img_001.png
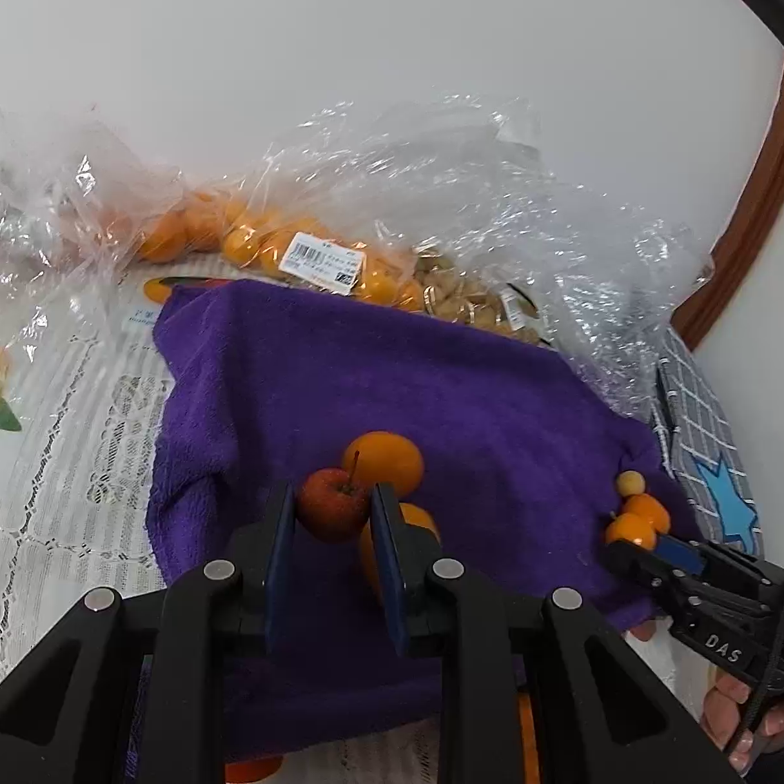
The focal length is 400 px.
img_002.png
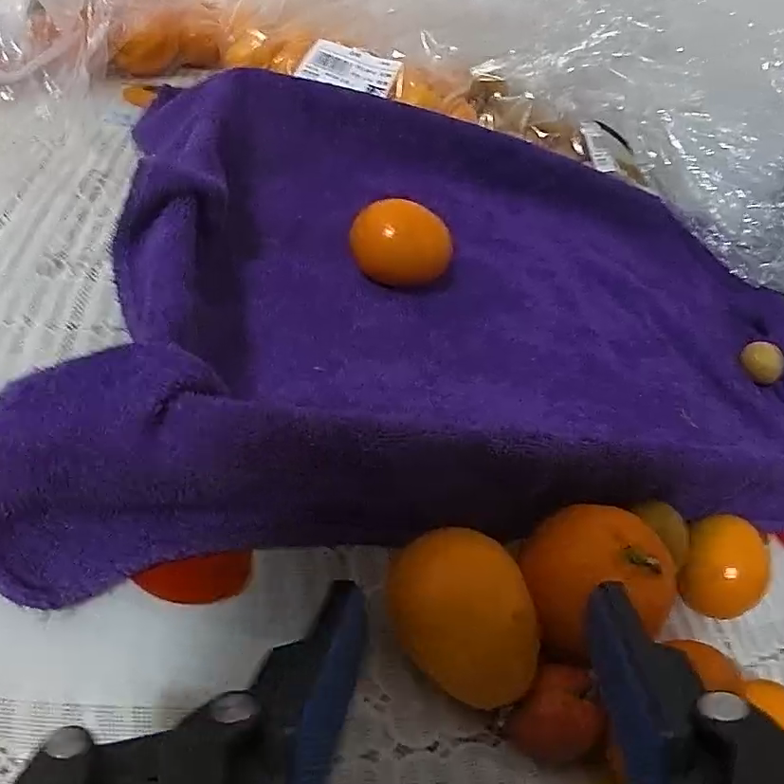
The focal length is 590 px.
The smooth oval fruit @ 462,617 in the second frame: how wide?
3 centimetres.
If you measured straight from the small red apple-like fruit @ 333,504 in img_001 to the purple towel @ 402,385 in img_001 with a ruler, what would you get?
14 centimetres.
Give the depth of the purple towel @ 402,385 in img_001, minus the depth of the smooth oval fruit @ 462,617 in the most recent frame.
13 centimetres.
